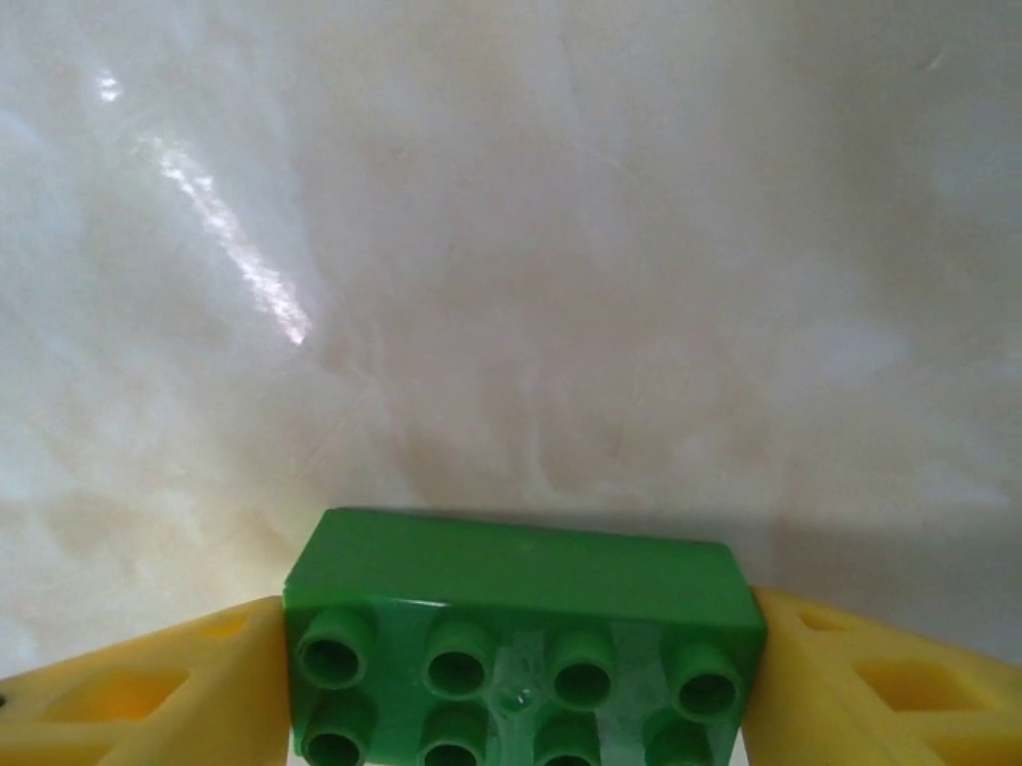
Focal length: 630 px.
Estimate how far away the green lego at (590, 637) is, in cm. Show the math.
True size: about 6.3 cm
Edge pixels: (288, 637), (764, 637)
Apparent size = 764 - 288 = 476 px
Depth = focal length * true size / apparent size = 630 * 6.3 / 476 = 8.3 cm
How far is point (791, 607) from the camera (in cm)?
8.4
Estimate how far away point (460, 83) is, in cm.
7.7
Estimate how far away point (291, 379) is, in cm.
9.1
